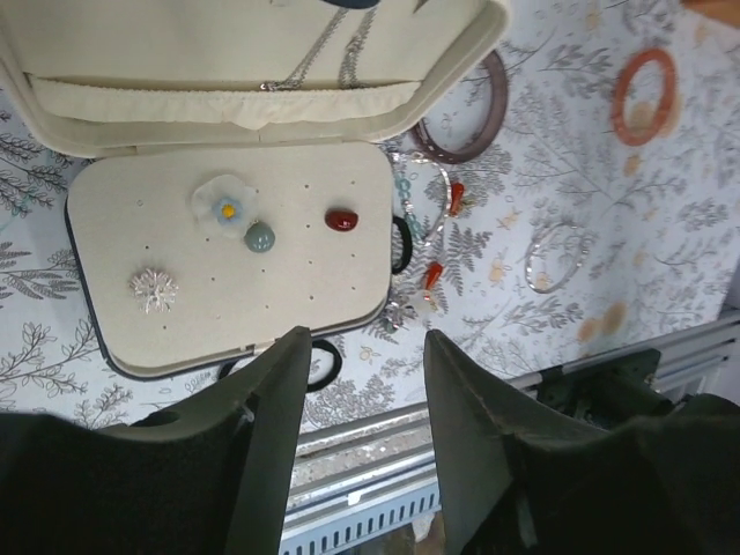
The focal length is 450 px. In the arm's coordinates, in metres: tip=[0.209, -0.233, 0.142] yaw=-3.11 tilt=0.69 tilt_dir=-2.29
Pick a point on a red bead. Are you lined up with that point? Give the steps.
Red bead: pixel (342, 220)
Spot straight below the gripper: (268, 255)
Error right in the image ≈ 0.039 m
Error up in the image ≈ 0.015 m
Image right, in the arm's axes = (cos(yaw), sin(yaw)) = (cos(-3.11), sin(-3.11)) = (-1.000, -0.032)
Image up, in the arm's axes = (-sin(yaw), cos(yaw)) = (0.032, -1.000)
Move = error right * image right + error up * image up = 0.039 * (-1.000, -0.032) + 0.015 * (0.032, -1.000) = (-0.039, -0.016) m
Target = tip + move = (0.209, -0.233) + (-0.039, -0.016) = (0.170, -0.249) m
Distance to move = sqrt((-0.039)^2 + (-0.016)^2) = 0.042 m
Lined up (within 0.02 m)? 0.042 >= 0.02, so no
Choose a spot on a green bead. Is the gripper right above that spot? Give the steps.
Green bead: pixel (260, 236)
Spot straight below the gripper: (268, 255)
Error right in the image ≈ -0.005 m
Error up in the image ≈ 0.011 m
Image right, in the arm's axes = (cos(yaw), sin(yaw)) = (cos(-3.11), sin(-3.11)) = (-1.000, -0.032)
Image up, in the arm's axes = (-sin(yaw), cos(yaw)) = (0.032, -1.000)
Move = error right * image right + error up * image up = -0.005 * (-1.000, -0.032) + 0.011 * (0.032, -1.000) = (0.005, -0.011) m
Target = tip + move = (0.209, -0.233) + (0.005, -0.011) = (0.214, -0.244) m
Distance to move = sqrt(0.005^2 + (-0.011)^2) = 0.012 m
Lined up (within 0.02 m)? 0.012 < 0.02, so yes
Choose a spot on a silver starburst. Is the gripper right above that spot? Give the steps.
Silver starburst: pixel (153, 286)
Spot straight below the gripper: (268, 255)
Error right in the image ≈ -0.055 m
Error up in the image ≈ -0.006 m
Image right, in the arm's axes = (cos(yaw), sin(yaw)) = (cos(-3.11), sin(-3.11)) = (-1.000, -0.032)
Image up, in the arm's axes = (-sin(yaw), cos(yaw)) = (0.032, -1.000)
Move = error right * image right + error up * image up = -0.055 * (-1.000, -0.032) + (-0.006) * (0.032, -1.000) = (0.055, 0.008) m
Target = tip + move = (0.209, -0.233) + (0.055, 0.008) = (0.264, -0.225) m
Distance to move = sqrt(0.055^2 + 0.008^2) = 0.056 m
Lined up (within 0.02 m)? 0.056 >= 0.02, so no
